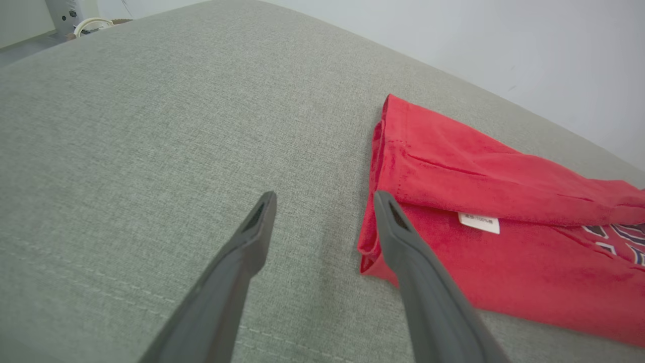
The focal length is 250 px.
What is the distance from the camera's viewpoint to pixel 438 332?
0.056 meters

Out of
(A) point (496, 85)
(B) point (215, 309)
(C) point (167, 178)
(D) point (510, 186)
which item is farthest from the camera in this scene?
(A) point (496, 85)

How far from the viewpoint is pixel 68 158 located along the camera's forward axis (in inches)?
5.02

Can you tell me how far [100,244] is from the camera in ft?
0.369

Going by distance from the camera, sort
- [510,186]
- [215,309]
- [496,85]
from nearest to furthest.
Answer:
[215,309], [510,186], [496,85]

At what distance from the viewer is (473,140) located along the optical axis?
7.69 inches

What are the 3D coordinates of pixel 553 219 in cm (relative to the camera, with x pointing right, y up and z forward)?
(16.5, -3.1, 16.4)

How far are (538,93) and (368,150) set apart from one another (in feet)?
1.941

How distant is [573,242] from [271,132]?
22.9 centimetres

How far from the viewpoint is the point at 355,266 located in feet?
0.439

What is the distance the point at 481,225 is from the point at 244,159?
155mm

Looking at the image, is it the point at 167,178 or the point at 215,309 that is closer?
the point at 215,309

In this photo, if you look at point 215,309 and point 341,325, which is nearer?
point 215,309

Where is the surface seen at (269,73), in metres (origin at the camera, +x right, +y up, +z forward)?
(-0.043, 0.089, 0.212)

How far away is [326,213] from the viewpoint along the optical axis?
0.480 ft

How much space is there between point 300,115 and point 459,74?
519 millimetres

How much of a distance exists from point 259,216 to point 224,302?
1.32 inches

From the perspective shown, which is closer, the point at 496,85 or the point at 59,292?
the point at 59,292

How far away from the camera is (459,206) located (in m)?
0.146

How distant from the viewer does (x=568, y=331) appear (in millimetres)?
141

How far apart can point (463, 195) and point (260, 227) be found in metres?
0.129

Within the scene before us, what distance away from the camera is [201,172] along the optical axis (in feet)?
0.466

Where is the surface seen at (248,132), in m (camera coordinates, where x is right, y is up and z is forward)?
(-0.048, 0.028, 0.165)
